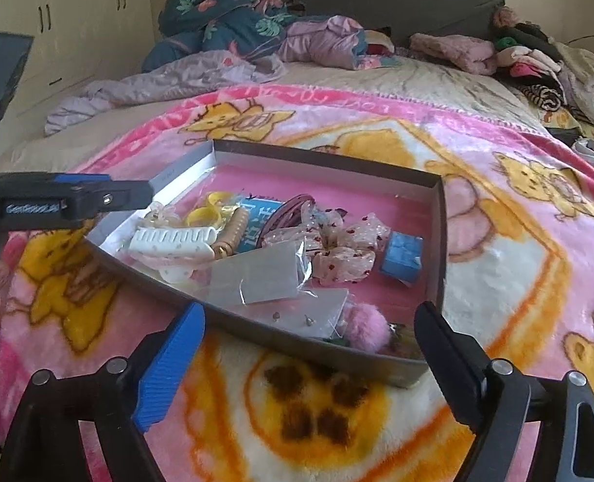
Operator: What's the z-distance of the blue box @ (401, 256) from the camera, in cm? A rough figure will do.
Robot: 22
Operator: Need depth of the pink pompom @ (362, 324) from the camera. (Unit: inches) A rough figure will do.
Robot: 7
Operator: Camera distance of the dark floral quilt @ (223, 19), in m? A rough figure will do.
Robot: 1.02
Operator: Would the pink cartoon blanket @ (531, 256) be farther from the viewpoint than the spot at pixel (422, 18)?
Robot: No
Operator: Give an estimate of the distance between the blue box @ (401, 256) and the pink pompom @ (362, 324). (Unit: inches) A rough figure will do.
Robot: 3
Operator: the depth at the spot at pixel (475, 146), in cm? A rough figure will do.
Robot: 45
